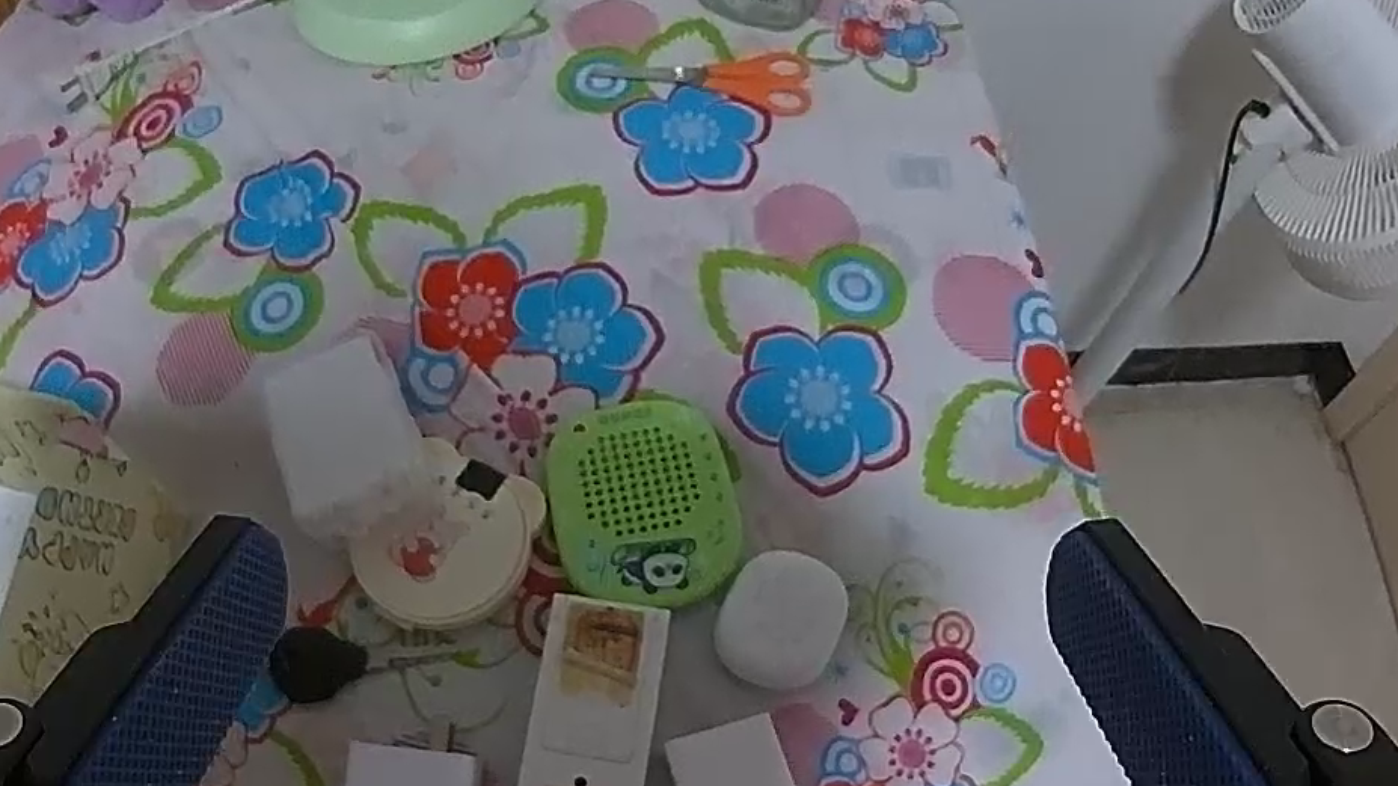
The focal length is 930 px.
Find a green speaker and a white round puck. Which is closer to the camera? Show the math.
Green speaker: pixel (652, 500), depth ≈ 36.4 cm
White round puck: pixel (783, 620), depth ≈ 32.6 cm
Depths: 32.6 < 36.4
Closer: white round puck
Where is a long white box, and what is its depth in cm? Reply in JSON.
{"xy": [584, 756], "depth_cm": 28.9}
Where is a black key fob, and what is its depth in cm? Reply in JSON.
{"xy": [312, 666], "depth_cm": 31.7}
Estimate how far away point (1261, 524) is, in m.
1.104
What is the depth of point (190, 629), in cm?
8.5
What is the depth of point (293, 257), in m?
0.445
